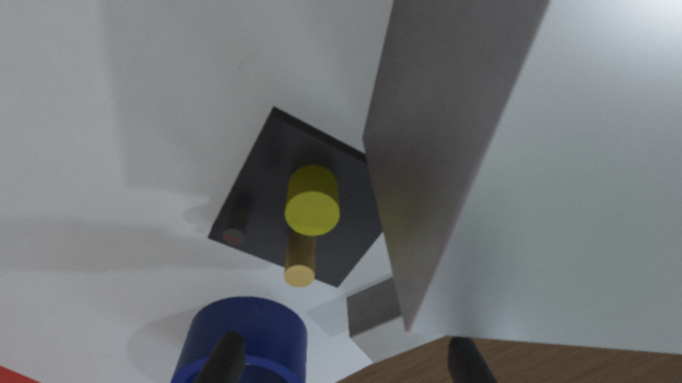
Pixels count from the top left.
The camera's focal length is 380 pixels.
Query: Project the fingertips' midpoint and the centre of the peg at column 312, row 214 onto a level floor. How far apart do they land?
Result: 3 centimeters
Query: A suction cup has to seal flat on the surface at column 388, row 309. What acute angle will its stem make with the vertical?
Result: 90°
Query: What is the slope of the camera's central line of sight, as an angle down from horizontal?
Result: 58°
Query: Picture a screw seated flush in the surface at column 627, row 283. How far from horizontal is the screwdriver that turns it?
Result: 90°
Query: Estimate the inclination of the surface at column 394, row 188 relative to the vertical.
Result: 0°
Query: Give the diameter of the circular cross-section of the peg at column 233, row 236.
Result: 1 centimeter
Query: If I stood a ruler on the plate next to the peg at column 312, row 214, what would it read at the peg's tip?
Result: 3 centimeters
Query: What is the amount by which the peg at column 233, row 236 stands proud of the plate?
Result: 2 centimeters
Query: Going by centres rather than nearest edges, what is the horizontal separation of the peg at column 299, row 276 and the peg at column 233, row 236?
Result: 4 centimeters
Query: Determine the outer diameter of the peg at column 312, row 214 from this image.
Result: 3 centimeters
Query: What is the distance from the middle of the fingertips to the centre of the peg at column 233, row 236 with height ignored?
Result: 6 centimeters
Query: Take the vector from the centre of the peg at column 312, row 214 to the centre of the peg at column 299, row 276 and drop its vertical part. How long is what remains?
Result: 4 centimeters
